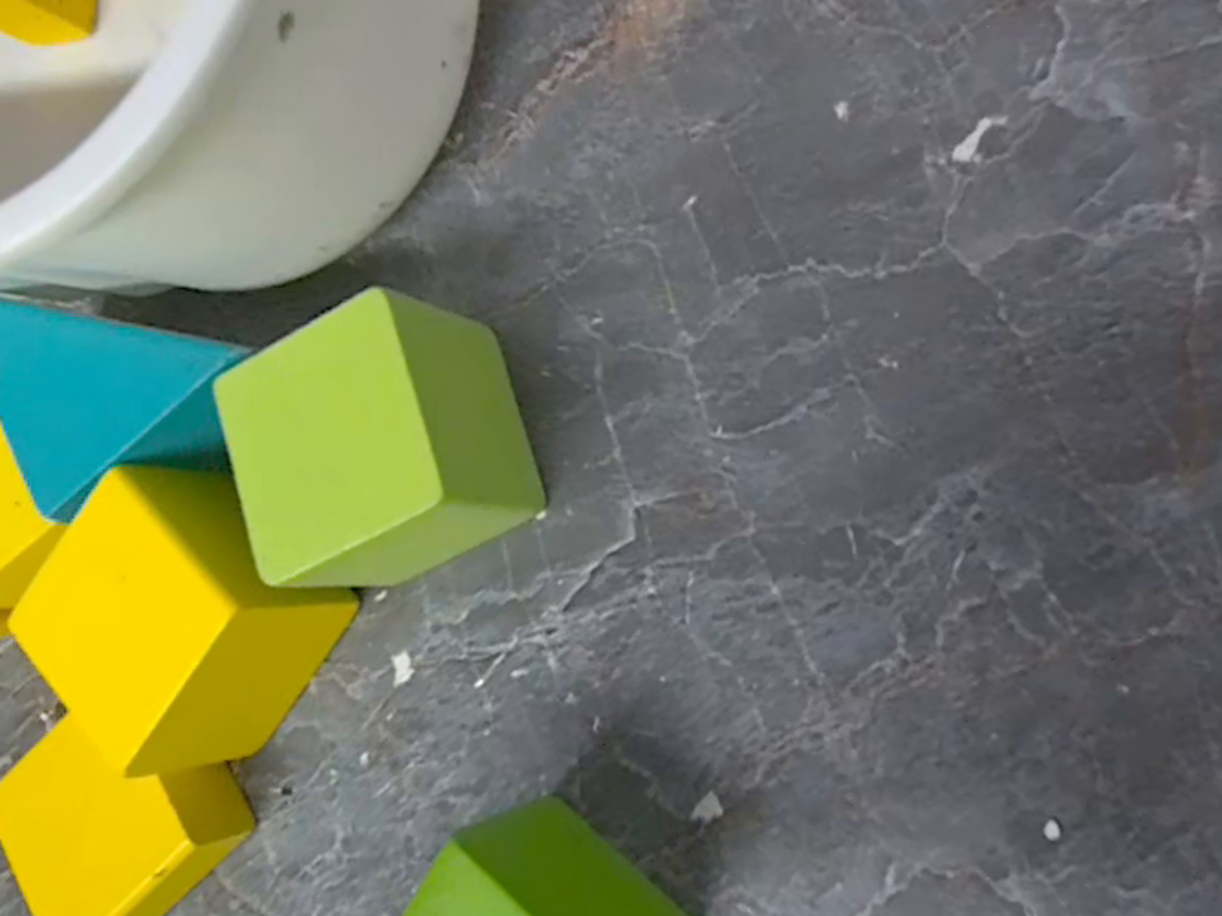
Would nudging the green cube at x=380, y=449 rightward in the camera's view give it more room from the yellow cube at x=171, y=649?
Yes
Suppose another picture is butted against this photo's right edge. Is the yellow cube at x=171, y=649 nearer that shared border than the opposite edge?
No
Splitting the image down the middle, would the right piece hold more or less of the green cube at x=380, y=449 than the left piece?
Less
